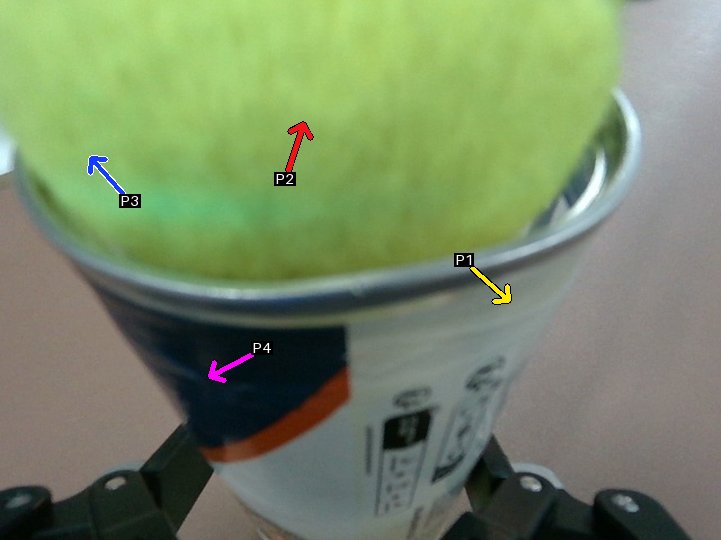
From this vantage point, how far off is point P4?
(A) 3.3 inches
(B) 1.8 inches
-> A
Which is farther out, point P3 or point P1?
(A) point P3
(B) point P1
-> A
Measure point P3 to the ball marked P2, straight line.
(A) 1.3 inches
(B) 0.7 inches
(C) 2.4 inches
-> C
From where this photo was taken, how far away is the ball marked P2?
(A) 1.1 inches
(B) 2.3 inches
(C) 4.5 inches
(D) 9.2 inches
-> C
